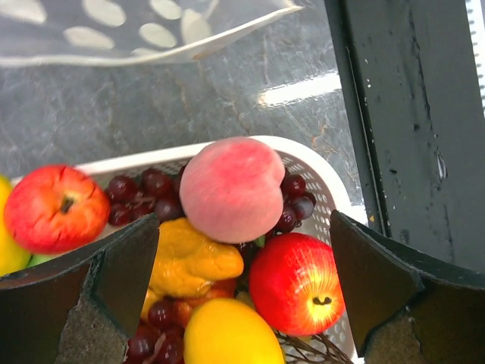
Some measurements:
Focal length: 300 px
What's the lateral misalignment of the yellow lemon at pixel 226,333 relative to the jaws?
0.5in to the left
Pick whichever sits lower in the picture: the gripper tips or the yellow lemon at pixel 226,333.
the yellow lemon at pixel 226,333
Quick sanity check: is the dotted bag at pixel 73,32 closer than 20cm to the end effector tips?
no
